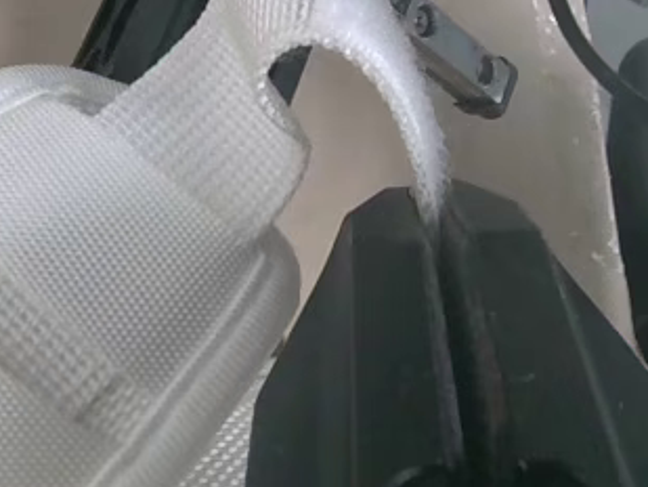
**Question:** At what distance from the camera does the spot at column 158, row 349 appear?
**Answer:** 0.088 metres

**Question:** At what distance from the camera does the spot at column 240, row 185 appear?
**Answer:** 0.091 metres

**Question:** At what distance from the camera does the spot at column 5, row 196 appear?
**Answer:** 0.082 metres

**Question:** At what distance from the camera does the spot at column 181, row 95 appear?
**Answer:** 0.090 metres

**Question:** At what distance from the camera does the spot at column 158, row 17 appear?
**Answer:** 0.125 metres

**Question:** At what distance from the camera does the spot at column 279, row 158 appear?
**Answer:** 0.091 metres

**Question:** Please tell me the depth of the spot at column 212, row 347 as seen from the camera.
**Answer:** 0.091 metres

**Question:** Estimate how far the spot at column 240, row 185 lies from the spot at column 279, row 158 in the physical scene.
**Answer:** 0.005 metres

